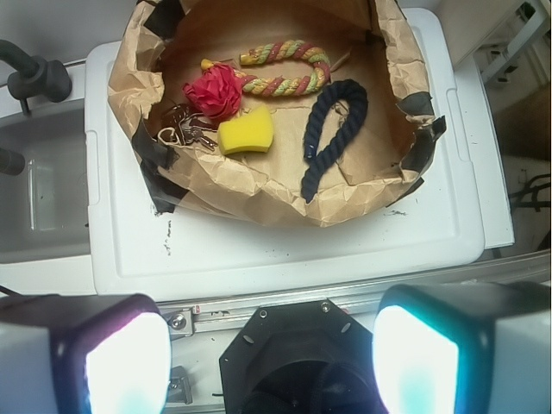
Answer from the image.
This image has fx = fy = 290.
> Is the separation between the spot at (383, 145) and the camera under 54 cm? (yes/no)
yes
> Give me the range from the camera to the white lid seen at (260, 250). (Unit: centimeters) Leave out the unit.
28.8
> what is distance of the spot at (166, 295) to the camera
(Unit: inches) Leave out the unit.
11.3
